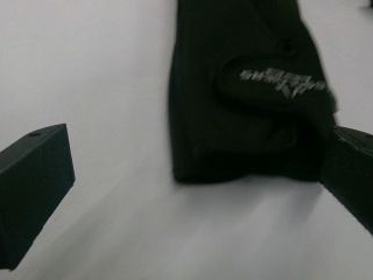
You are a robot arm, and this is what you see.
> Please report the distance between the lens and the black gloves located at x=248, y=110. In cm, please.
~13 cm.
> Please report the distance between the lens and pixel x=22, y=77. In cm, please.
~16 cm.
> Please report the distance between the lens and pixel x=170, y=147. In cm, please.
~15 cm.
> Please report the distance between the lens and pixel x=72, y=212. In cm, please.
~13 cm.
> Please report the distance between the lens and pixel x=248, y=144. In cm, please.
~12 cm.
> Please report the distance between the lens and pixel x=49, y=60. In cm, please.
~16 cm.
